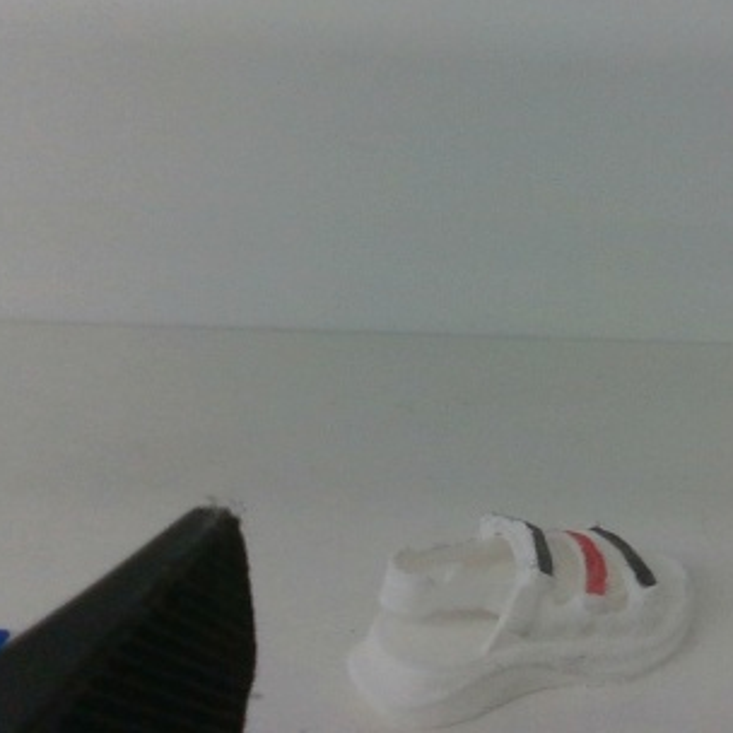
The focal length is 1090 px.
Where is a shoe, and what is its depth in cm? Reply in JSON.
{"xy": [526, 606], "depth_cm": 39.2}
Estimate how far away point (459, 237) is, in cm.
63.9
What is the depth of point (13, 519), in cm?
47.0
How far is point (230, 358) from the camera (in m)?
0.62
